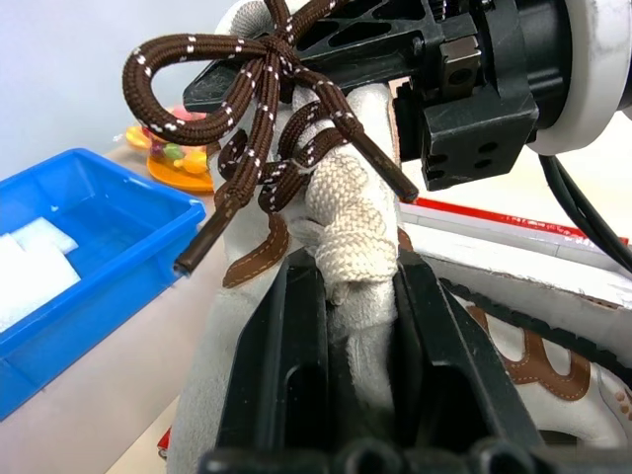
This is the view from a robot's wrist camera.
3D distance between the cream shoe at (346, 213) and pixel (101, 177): 42.9 cm
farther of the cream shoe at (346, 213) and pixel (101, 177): pixel (101, 177)
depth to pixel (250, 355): 6.2 cm
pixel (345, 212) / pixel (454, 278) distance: 16.4 cm
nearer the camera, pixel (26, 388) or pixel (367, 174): pixel (367, 174)
